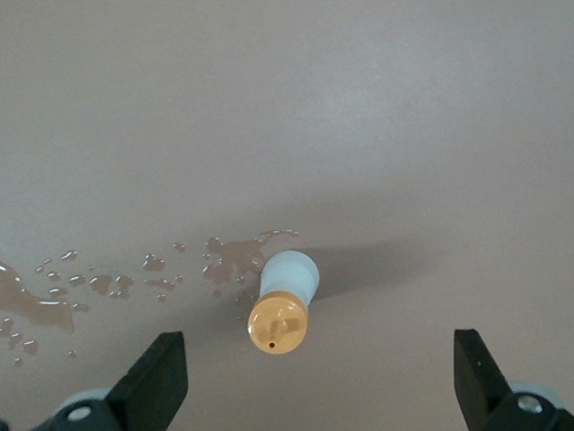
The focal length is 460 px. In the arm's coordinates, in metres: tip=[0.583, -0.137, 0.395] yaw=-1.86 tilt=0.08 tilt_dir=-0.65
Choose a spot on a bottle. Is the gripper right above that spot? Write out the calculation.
Bottle: pixel (276, 324)
Spot straight below the gripper: (330, 206)
Error right in the picture ≈ -0.048 m
Error up in the picture ≈ -0.086 m
Picture right, in the arm's axes = (cos(yaw), sin(yaw)) = (cos(-1.86), sin(-1.86)) = (-0.285, -0.958)
Picture up, in the arm's axes = (-sin(yaw), cos(yaw)) = (0.958, -0.285)
Move = error right × picture right + error up × picture up = -0.048 × (-0.285, -0.958) + (-0.086) × (0.958, -0.285) = (-0.069, 0.070) m
Goal = tip + move = (0.583, -0.137) + (-0.069, 0.070) = (0.514, -0.067) m
Distance to move = √((-0.069)² + 0.070²) = 0.098 m
Lined up (within 0.02 m)? 0.098 ≥ 0.02, so no
